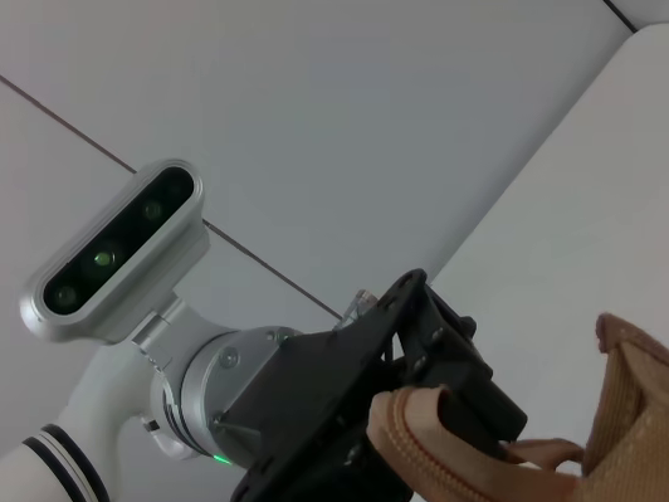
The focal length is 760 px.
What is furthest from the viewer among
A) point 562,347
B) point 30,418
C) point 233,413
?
point 30,418

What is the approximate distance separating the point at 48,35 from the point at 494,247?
436mm

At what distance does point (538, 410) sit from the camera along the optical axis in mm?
544

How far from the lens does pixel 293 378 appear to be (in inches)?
9.59

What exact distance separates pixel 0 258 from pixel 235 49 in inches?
11.02

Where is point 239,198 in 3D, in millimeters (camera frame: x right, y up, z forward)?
(-90, 50, 721)

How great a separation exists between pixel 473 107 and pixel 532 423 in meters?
0.345

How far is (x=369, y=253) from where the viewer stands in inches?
30.32

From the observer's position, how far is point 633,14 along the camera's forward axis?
757mm

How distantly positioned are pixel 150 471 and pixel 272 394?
56.3 cm

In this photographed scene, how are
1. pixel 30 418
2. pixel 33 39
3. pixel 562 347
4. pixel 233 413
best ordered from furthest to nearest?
pixel 30 418
pixel 33 39
pixel 562 347
pixel 233 413

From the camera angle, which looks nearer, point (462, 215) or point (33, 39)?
point (33, 39)

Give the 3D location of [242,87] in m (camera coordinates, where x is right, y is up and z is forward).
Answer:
(-0.085, 0.150, 0.696)

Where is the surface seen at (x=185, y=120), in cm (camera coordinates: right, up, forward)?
(-13.5, 11.9, 68.9)

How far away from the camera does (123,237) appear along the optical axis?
11.25 inches

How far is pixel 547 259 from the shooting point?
2.105ft

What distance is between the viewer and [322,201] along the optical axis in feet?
2.441

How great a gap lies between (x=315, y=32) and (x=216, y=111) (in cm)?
11.7

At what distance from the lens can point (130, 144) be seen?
681 mm

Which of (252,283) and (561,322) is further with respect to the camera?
(252,283)

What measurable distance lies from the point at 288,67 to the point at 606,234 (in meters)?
0.316

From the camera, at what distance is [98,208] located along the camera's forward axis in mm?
686
